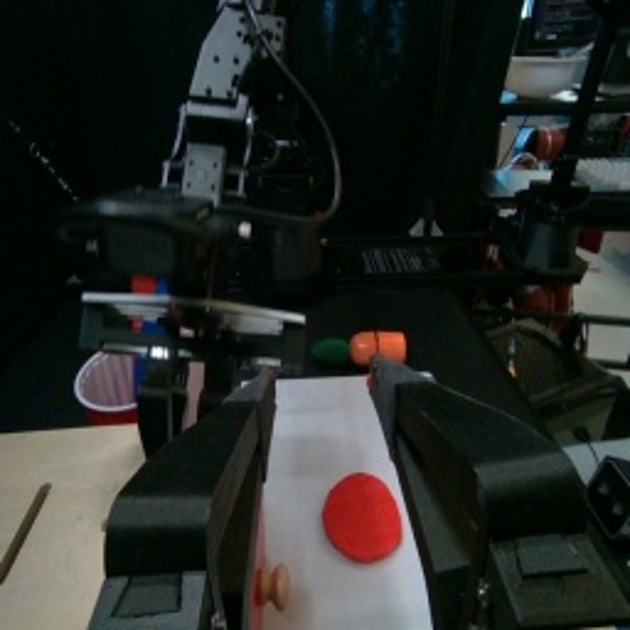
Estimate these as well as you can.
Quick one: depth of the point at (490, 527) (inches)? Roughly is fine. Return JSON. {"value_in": 3}
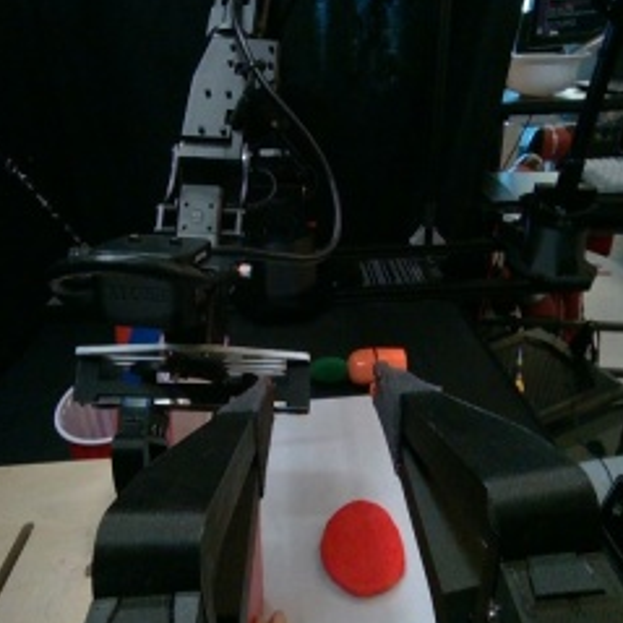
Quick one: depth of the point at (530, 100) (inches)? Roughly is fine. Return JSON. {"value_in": 34}
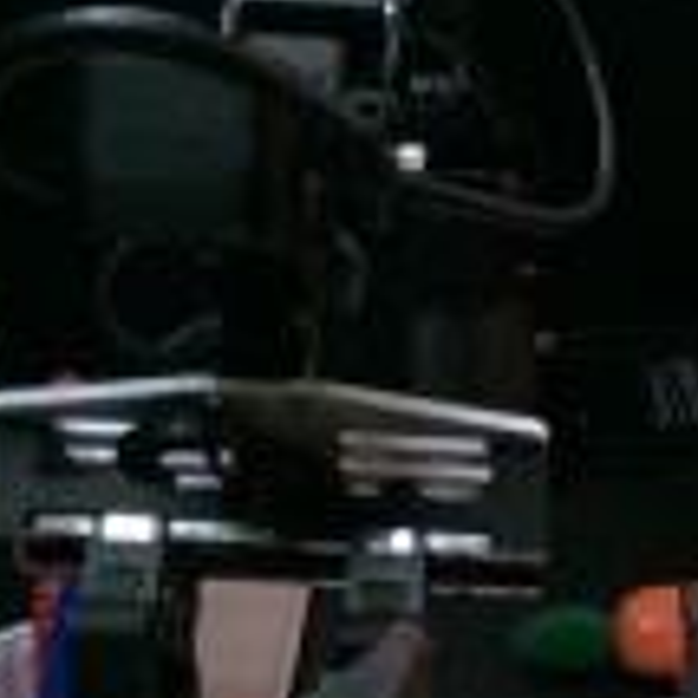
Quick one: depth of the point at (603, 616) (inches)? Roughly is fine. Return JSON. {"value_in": 19}
